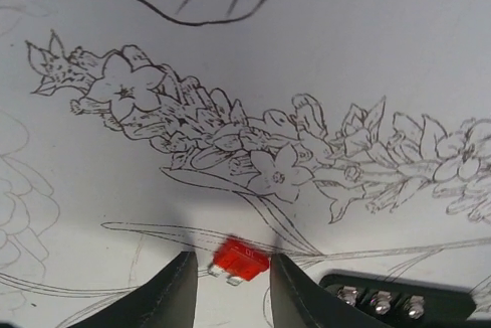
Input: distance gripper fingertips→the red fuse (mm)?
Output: 7
